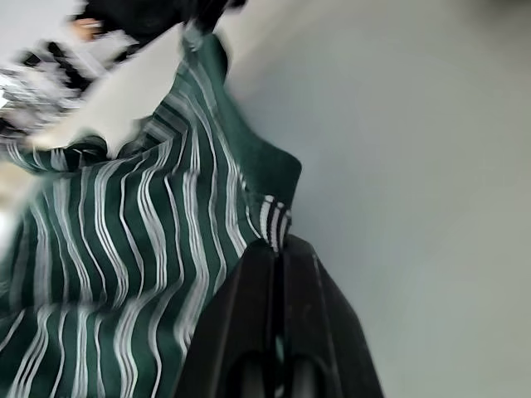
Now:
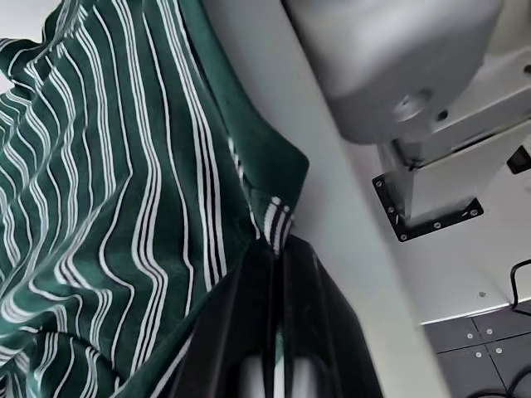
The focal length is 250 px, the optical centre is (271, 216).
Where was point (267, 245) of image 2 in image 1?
on the gripper
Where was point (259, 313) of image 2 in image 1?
on the gripper
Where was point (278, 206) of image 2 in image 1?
on the gripper
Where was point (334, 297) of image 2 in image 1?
on the gripper
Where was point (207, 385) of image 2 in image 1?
on the gripper
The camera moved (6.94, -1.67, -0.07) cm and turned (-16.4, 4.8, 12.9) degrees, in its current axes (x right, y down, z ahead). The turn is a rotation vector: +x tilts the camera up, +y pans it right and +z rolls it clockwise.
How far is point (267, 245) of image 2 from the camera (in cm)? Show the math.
Match in image 1: it moves with the camera, so can't triangulate
Depth ≈ 7.5 cm
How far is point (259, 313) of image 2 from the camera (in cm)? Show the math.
Match in image 1: it moves with the camera, so can't triangulate
Depth ≈ 6.1 cm
